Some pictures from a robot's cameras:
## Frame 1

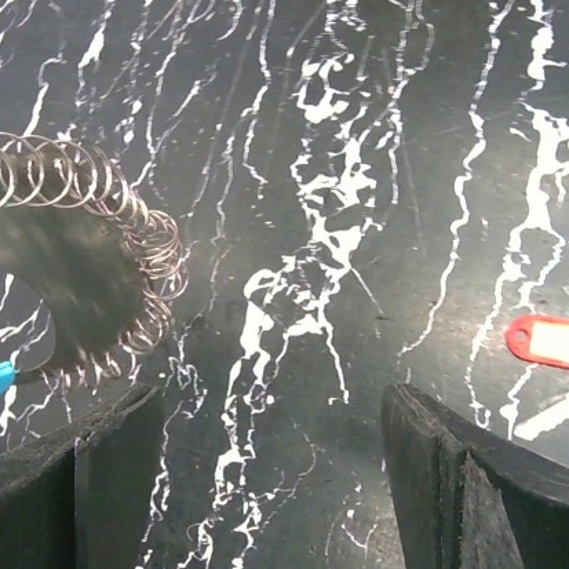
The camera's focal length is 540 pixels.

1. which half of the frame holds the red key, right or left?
Right
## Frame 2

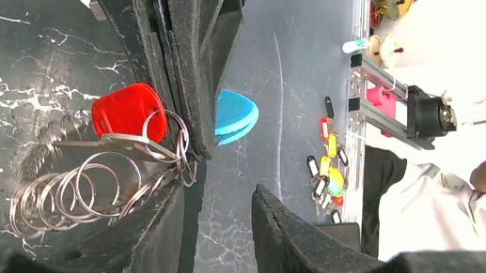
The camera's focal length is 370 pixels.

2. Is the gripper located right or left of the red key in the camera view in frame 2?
Right
